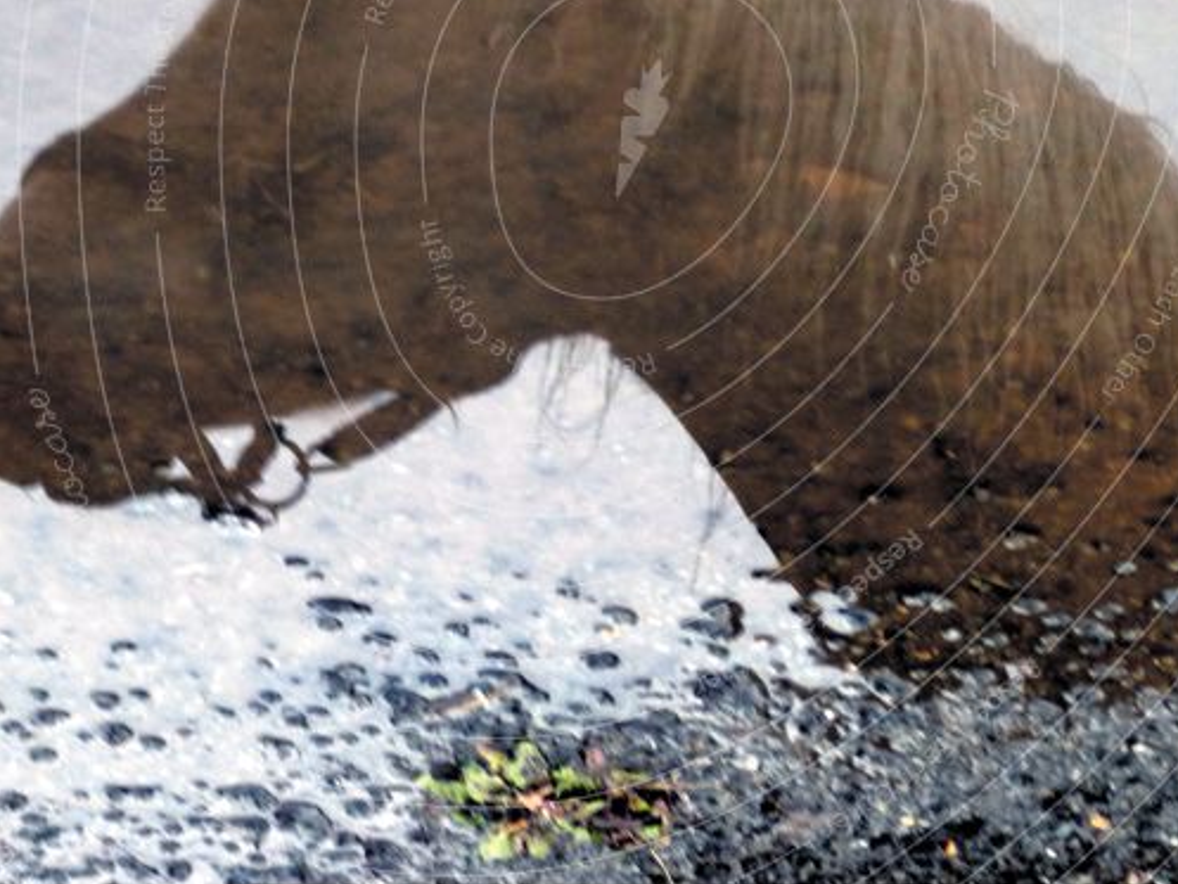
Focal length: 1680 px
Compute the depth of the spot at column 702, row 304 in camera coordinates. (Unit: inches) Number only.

27.3

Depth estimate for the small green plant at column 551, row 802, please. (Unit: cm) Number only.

72.2

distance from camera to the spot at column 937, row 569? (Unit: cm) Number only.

71.7

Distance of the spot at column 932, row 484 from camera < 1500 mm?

Yep.

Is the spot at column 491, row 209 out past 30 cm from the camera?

Yep.

